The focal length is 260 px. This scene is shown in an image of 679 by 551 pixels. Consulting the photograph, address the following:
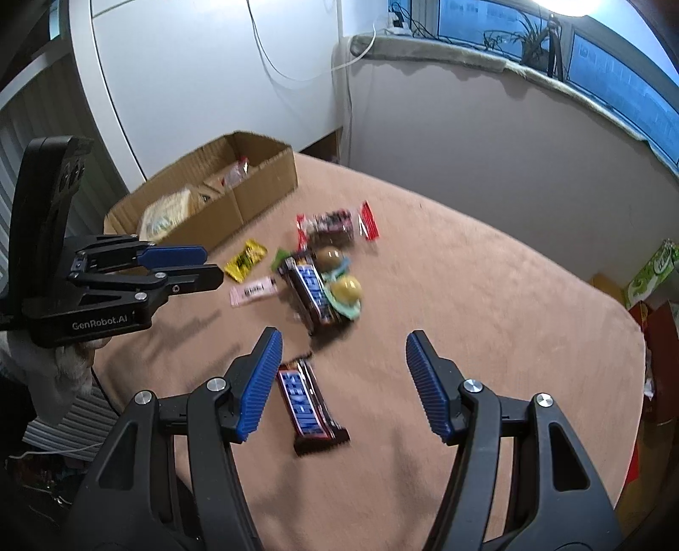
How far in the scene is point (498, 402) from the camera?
63 millimetres

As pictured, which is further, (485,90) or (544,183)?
(544,183)

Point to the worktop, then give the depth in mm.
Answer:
(487,297), 236 mm

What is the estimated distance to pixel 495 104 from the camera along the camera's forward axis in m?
0.460

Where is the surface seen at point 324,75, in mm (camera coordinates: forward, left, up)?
(592, 50, 549)

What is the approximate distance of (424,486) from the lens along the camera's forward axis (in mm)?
138

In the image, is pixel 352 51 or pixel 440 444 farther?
pixel 352 51

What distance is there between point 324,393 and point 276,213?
0.737ft

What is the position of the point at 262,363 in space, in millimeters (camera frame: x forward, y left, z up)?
(89, 29, -35)

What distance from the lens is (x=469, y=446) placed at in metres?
0.049

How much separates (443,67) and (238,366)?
2.372 ft

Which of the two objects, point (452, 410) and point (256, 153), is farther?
point (256, 153)

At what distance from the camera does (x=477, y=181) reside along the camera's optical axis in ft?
2.112

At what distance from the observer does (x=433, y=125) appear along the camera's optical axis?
24.06 inches

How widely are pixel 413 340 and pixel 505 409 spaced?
0.166 feet

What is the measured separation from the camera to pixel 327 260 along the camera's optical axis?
25.0 centimetres

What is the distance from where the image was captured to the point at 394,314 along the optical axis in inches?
9.15

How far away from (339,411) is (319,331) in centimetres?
7.3
